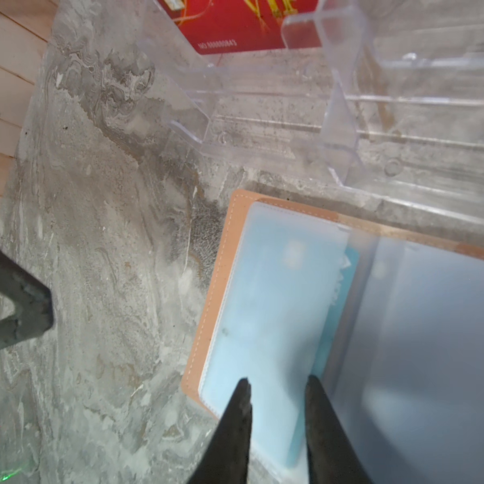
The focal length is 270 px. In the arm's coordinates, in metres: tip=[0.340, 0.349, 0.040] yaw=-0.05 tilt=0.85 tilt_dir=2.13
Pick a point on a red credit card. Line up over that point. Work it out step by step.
Red credit card: at (221, 26)
Going straight down, the gripper lands at: (312, 377)
Error right in the picture ≈ -0.023 m
Error up in the picture ≈ 0.143 m
Picture right, in the arm's axes = (cos(yaw), sin(yaw)) = (cos(-0.05), sin(-0.05)) = (0.999, -0.050)
Picture up, in the arm's axes = (-sin(yaw), cos(yaw)) = (0.050, 0.999)
Move = error right × picture right + error up × picture up = -0.023 × (0.999, -0.050) + 0.143 × (0.050, 0.999) = (-0.016, 0.144) m
Goal = tip + move = (0.340, 0.349) + (-0.016, 0.144) = (0.324, 0.493) m
Length of the move = √((-0.016)² + 0.144²) = 0.145 m
Lined up before the move (within 0.02 m)? 0.145 ≥ 0.02, so no
